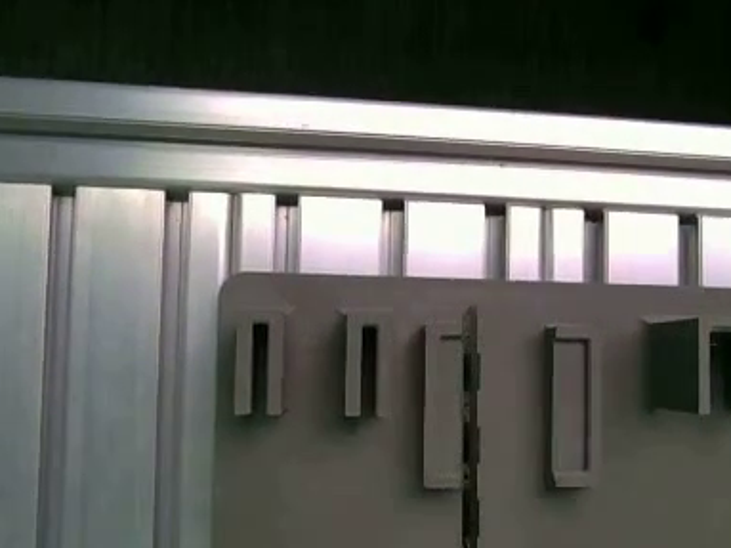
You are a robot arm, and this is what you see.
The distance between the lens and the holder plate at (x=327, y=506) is 267mm.
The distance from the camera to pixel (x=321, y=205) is 285mm.
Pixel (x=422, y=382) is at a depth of 272mm.
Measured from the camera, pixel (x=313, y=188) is 285mm away.
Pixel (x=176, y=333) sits 276mm from the camera.
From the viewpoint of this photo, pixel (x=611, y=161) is 299mm away.
